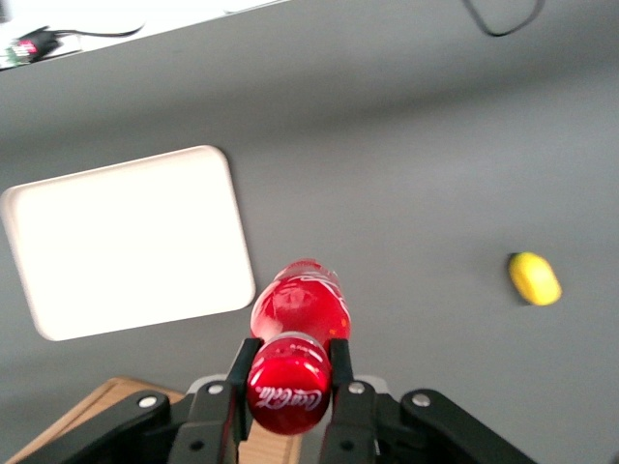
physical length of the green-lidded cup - Not in this picture
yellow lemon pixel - (534, 278)
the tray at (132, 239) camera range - 59 cm
